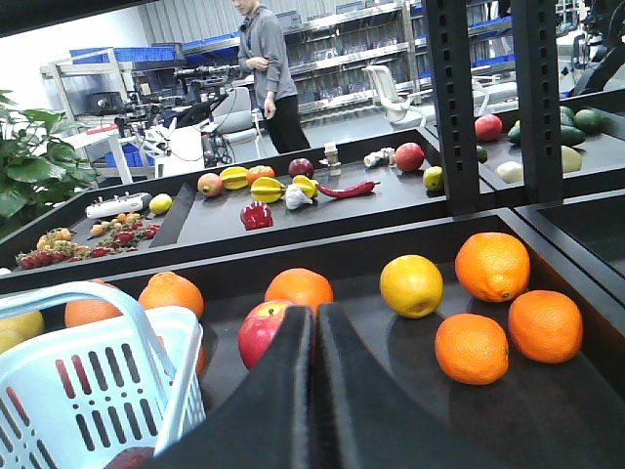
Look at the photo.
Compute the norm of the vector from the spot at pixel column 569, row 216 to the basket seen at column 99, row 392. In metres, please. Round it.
0.70 m
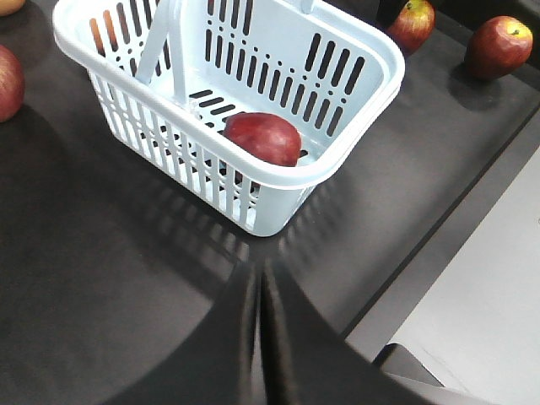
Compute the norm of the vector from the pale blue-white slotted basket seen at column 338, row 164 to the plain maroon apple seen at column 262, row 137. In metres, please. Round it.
0.11 m
